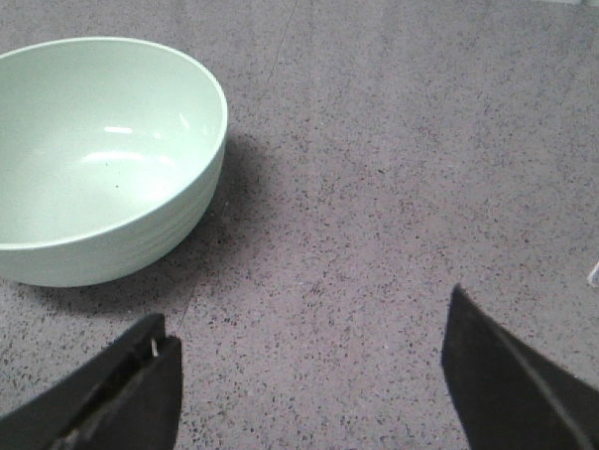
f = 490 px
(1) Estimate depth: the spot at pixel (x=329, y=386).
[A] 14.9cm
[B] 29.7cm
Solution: [B] 29.7cm
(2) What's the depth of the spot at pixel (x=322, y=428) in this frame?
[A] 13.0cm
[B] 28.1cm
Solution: [B] 28.1cm
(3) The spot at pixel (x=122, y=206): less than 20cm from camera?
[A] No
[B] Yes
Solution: [A] No
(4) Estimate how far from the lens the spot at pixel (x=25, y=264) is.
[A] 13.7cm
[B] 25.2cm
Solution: [B] 25.2cm
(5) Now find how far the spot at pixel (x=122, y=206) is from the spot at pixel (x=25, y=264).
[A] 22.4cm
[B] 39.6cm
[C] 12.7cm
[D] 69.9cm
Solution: [C] 12.7cm
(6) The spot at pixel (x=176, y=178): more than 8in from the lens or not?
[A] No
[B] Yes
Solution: [B] Yes
